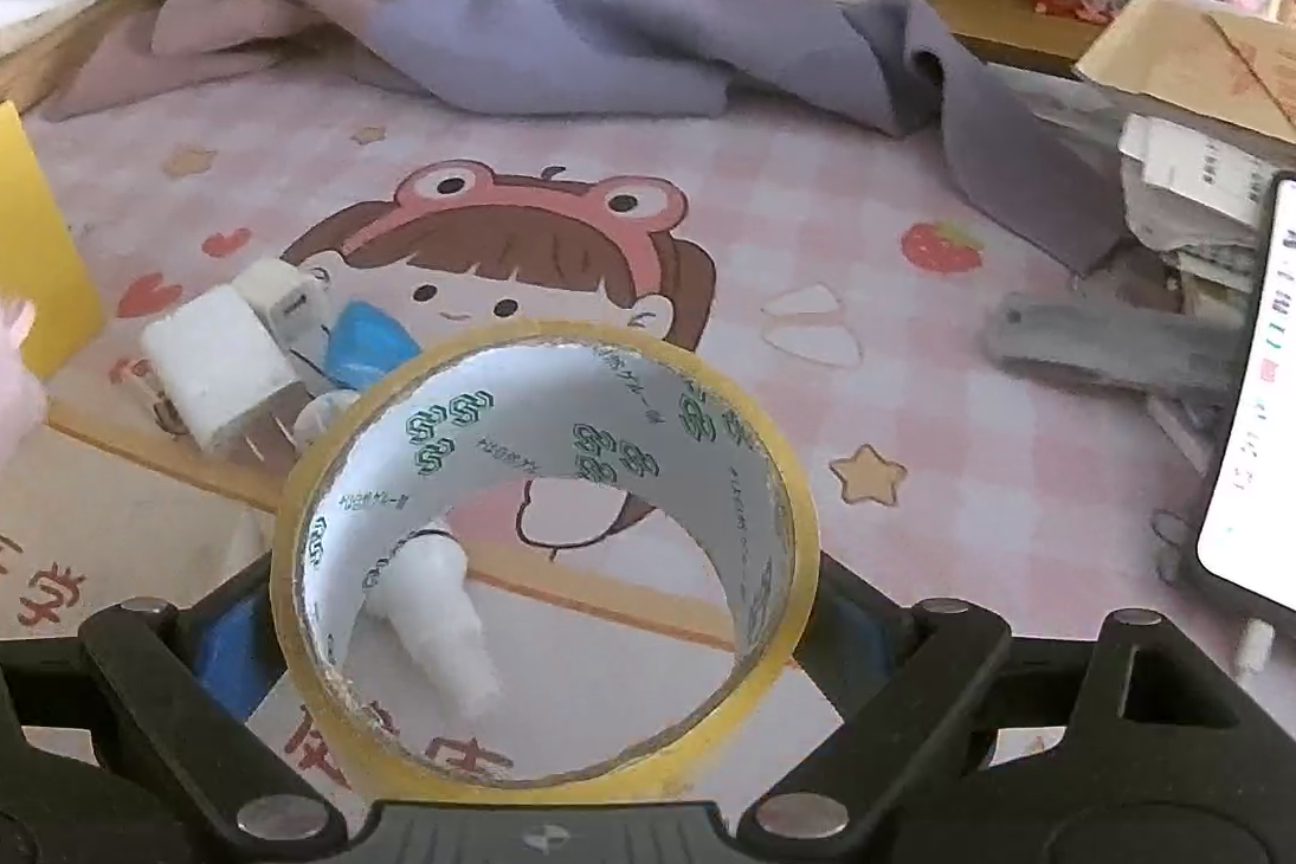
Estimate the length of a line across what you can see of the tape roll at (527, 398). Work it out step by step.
Actual size ≈ 7.1 cm
Opposite edges: (273, 554), (817, 571)
Apparent size = √((817 - 273)² + (571 - 554)²) = 544 px
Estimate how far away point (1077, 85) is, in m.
0.42
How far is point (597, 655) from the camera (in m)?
0.24
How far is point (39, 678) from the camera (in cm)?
7.4
